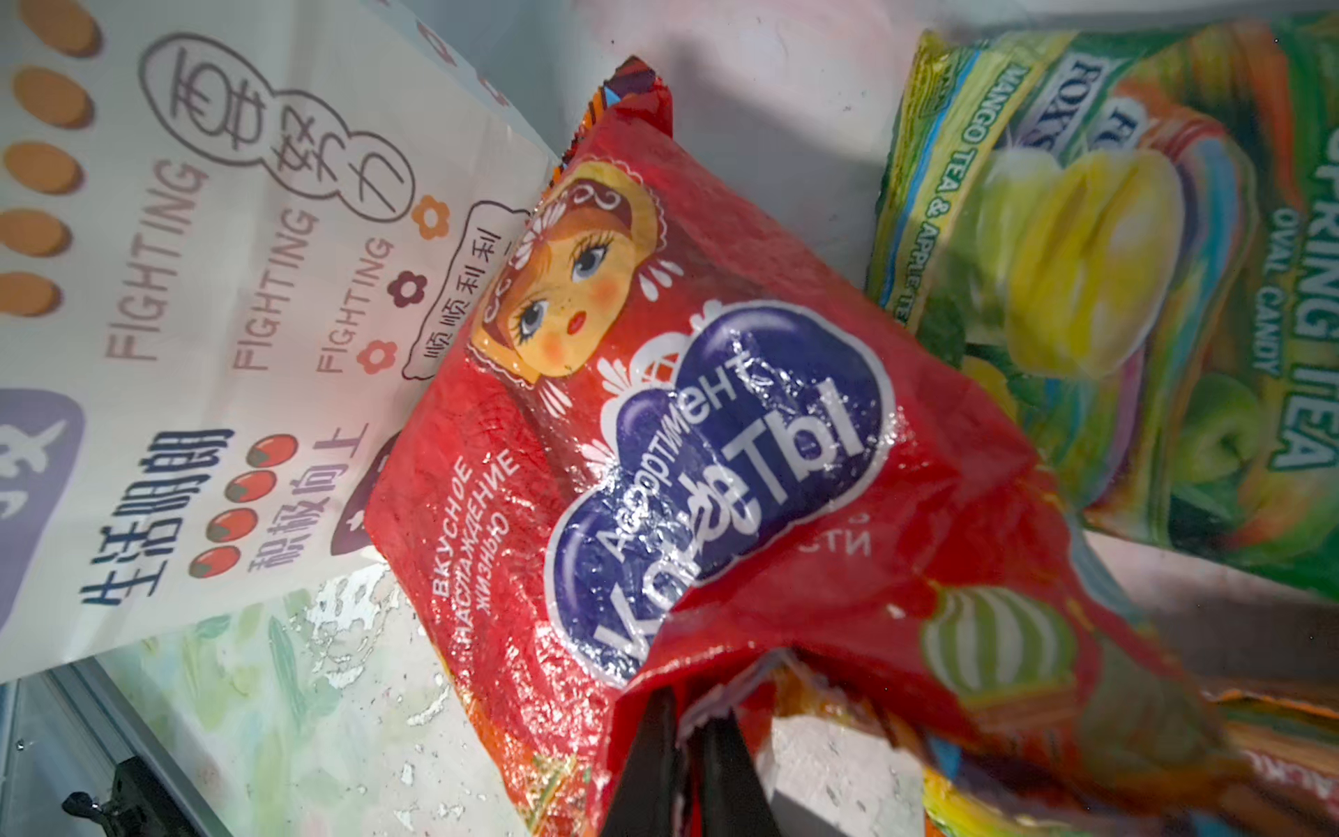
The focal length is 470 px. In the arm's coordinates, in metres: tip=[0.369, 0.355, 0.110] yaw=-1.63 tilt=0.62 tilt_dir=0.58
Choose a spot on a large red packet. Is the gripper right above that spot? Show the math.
Large red packet: at (694, 463)
Spot straight below the gripper: (770, 584)
Offset right in the picture ≈ -0.001 m
Offset up in the picture ≈ 0.045 m
Picture right, in the arm's axes = (cos(yaw), sin(yaw)) = (cos(-1.63), sin(-1.63)) = (-0.059, -0.998)
Picture up, in the arm's axes = (-sin(yaw), cos(yaw)) = (0.998, -0.059)
Move = offset right × picture right + offset up × picture up = -0.001 × (-0.059, -0.998) + 0.045 × (0.998, -0.059) = (0.045, -0.002) m
New position = tip + move = (0.369, 0.355) + (0.045, -0.002) = (0.414, 0.353) m
Distance to move = √(0.045² + (-0.002)²) = 0.045 m
Lined up (within 0.02 m)? 0.045 ≥ 0.02, so no
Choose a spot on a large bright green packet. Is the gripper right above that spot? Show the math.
Large bright green packet: at (1109, 239)
Spot straight below the gripper: (770, 584)
Offset right in the picture ≈ 0.089 m
Offset up in the picture ≈ 0.095 m
Picture right, in the arm's axes = (cos(yaw), sin(yaw)) = (cos(-1.63), sin(-1.63)) = (-0.059, -0.998)
Picture up, in the arm's axes = (-sin(yaw), cos(yaw)) = (0.998, -0.059)
Move = offset right × picture right + offset up × picture up = 0.089 × (-0.059, -0.998) + 0.095 × (0.998, -0.059) = (0.090, -0.094) m
New position = tip + move = (0.369, 0.355) + (0.090, -0.094) = (0.459, 0.261) m
Distance to move = √(0.090² + (-0.094)²) = 0.130 m
Lined up (within 0.02 m)? 0.130 ≥ 0.02, so no
